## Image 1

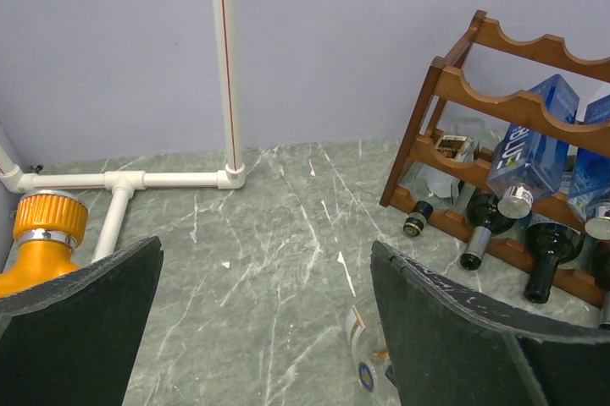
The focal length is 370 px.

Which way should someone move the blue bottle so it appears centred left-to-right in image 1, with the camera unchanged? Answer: Left.
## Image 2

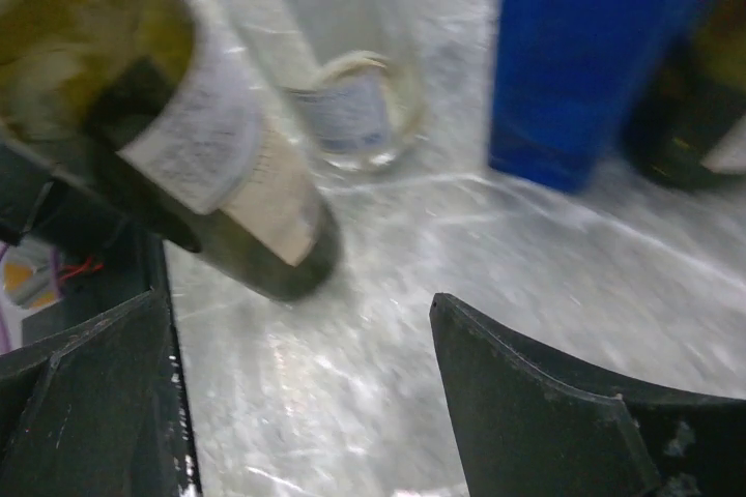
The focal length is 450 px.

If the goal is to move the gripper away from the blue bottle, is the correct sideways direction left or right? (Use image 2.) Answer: Left.
